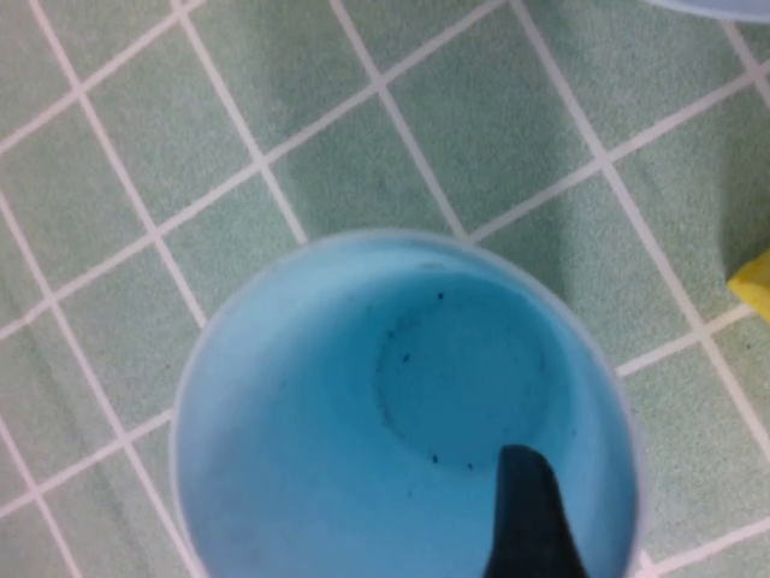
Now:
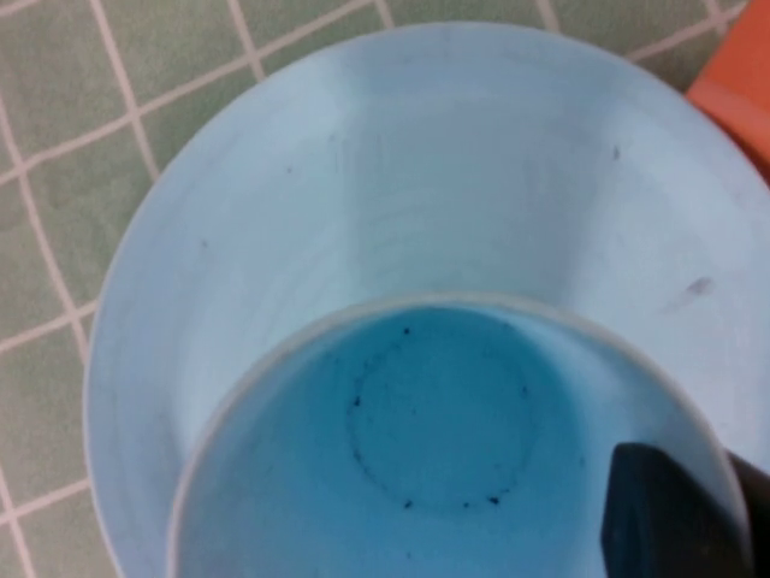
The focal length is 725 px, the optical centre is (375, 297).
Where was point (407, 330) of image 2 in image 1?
moved
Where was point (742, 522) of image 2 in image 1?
on the gripper
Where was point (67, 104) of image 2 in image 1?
out of view
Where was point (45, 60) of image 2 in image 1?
out of view
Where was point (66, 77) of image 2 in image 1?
out of view
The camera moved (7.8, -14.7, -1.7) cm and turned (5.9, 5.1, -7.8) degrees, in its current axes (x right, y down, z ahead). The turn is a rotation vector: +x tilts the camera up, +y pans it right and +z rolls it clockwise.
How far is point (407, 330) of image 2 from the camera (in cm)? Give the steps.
Same point in image 1: it moved, so can't triangulate
Depth by eye ≈ 19.8 cm
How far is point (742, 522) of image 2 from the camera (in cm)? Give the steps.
Same point in image 1: it moves with the camera, so can't triangulate
Depth by eye ≈ 9.2 cm
